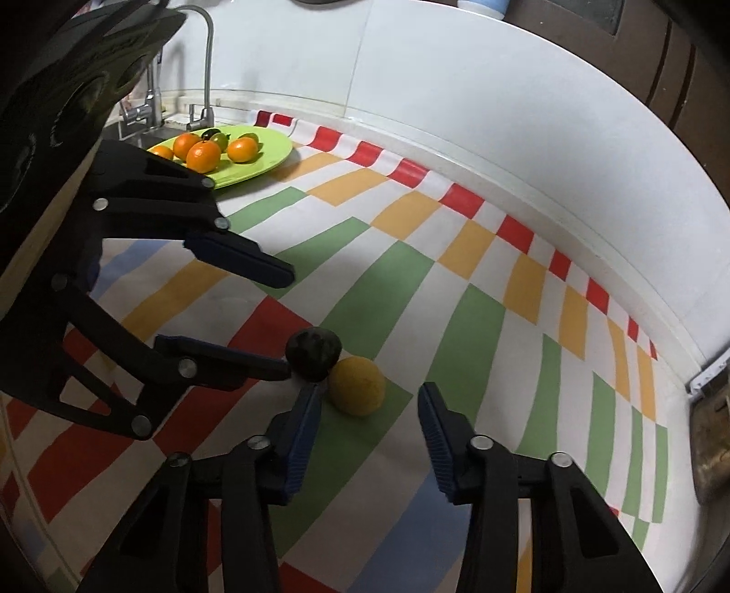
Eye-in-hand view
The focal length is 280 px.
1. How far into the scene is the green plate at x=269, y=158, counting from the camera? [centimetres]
approximately 26.1cm
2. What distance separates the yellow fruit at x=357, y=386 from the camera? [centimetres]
approximately 12.5cm
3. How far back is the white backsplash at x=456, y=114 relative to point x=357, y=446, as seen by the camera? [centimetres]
approximately 13.6cm
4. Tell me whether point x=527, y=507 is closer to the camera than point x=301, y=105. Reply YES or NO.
YES
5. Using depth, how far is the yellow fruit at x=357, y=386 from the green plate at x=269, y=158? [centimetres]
approximately 26.7cm
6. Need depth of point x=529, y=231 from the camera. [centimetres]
approximately 28.8cm
